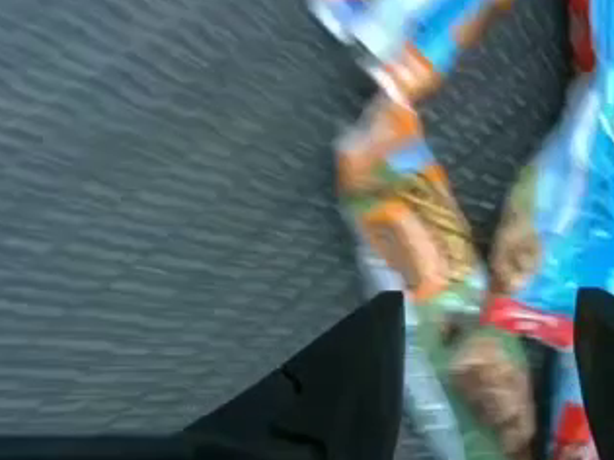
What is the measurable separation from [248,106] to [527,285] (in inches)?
3.72

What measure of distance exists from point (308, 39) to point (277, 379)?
4.88 inches

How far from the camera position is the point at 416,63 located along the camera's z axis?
6.64 inches

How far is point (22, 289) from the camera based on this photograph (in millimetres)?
170

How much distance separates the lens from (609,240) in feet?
0.577

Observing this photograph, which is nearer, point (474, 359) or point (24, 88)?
point (24, 88)

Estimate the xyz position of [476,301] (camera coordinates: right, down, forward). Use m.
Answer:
(0.050, 0.021, 0.182)

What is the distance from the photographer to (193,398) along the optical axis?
0.610 feet

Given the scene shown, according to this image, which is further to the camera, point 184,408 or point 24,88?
point 184,408

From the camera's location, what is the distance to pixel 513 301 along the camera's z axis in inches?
7.08

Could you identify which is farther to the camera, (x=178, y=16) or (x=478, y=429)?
(x=478, y=429)

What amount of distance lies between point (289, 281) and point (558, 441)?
0.103 m

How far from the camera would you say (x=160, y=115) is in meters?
0.171

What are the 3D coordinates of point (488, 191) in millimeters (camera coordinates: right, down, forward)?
(59, -12, 200)

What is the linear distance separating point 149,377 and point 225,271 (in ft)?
0.111

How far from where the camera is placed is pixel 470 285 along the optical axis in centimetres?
18.0

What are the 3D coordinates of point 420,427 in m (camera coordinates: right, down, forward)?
(0.037, 0.065, 0.206)

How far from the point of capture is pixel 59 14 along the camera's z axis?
162mm

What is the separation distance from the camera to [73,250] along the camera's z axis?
0.563 feet

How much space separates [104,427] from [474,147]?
0.132m

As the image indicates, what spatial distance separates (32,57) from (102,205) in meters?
0.038
